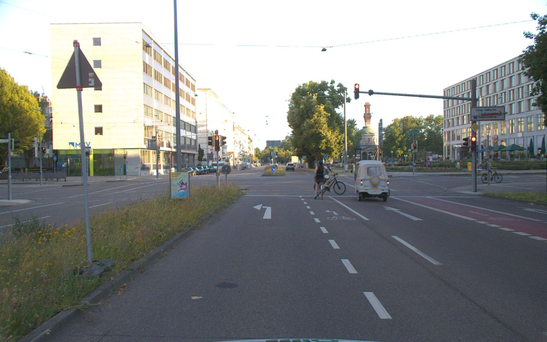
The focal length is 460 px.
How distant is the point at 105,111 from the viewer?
71891mm

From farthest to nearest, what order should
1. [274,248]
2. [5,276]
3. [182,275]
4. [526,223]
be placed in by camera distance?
[526,223], [274,248], [182,275], [5,276]

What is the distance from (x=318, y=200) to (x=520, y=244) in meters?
11.3

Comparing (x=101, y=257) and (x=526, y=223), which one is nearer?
(x=101, y=257)

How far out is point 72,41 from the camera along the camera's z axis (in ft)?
18.9

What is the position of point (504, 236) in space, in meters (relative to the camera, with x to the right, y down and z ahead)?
(4.90, 1.42, 9.96)

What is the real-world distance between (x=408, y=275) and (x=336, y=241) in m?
2.92

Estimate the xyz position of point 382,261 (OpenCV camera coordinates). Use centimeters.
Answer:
(169, 144, 745)

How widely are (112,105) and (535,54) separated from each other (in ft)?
206

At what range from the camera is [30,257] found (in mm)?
6357

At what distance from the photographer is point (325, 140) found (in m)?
75.7

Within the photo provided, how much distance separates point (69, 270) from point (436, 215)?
38.5 feet

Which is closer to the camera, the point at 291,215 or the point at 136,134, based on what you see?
the point at 291,215

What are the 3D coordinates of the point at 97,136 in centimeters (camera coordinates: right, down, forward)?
(-2819, -474, 7190)

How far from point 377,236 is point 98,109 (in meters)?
69.2

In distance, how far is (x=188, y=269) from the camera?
266 inches

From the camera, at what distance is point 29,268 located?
18.8 ft

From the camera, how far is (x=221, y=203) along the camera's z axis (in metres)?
16.2

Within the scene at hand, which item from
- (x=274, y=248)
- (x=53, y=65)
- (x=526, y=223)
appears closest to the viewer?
(x=274, y=248)

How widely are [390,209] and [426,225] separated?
4.24m

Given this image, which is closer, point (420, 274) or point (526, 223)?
point (420, 274)

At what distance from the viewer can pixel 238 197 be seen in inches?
801

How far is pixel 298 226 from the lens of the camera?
1147 cm
